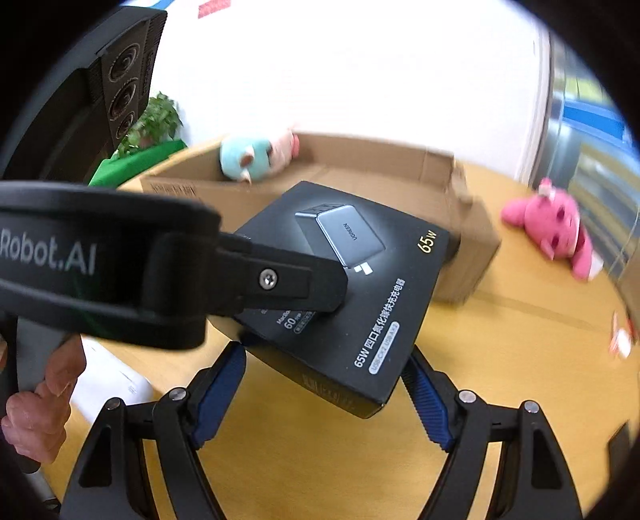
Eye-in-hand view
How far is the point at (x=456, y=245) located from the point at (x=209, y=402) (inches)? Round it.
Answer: 8
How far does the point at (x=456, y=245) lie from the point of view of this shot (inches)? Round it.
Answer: 7
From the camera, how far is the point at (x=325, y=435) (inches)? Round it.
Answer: 6
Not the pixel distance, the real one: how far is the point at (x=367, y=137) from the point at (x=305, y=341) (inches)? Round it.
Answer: 19
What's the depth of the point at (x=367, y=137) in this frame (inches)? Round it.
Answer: 18
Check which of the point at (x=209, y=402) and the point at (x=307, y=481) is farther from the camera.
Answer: point at (x=307, y=481)
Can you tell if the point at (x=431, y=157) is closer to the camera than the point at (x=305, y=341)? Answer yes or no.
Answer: no
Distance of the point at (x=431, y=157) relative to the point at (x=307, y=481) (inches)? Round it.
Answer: 21
